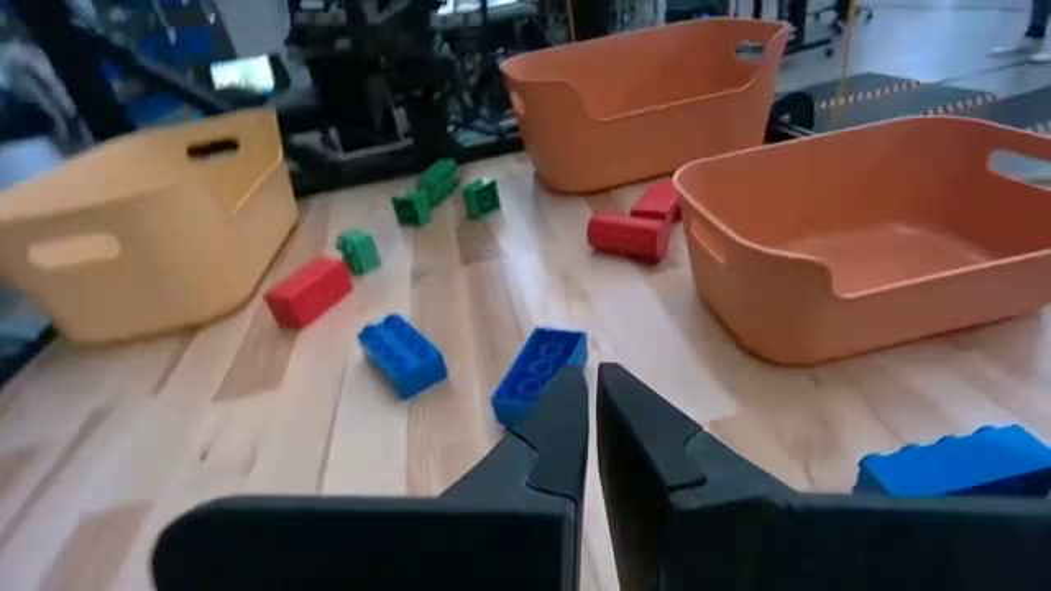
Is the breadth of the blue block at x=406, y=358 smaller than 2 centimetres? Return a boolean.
false
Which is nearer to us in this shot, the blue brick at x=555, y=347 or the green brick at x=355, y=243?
the blue brick
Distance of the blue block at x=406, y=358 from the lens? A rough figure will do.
32 centimetres
